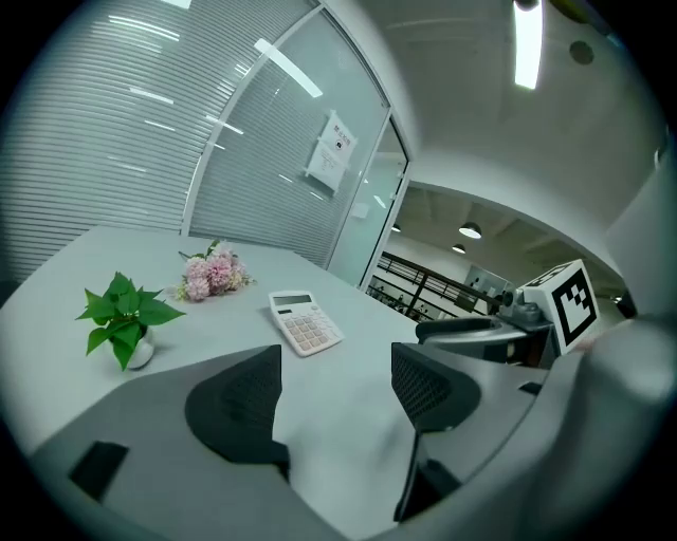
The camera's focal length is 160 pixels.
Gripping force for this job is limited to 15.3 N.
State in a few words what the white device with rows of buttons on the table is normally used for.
Doing arithmetic
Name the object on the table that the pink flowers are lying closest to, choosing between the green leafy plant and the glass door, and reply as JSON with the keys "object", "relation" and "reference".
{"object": "pink flowers", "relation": "next to", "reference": "green leafy plant"}
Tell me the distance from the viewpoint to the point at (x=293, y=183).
roughly 891 millimetres
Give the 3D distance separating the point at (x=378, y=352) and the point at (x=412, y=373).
roughly 296 millimetres
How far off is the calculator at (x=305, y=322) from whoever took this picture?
roughly 310 millimetres
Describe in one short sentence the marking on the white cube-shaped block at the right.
It has a black square marker with a white blocky pattern inside.
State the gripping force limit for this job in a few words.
15.3 N
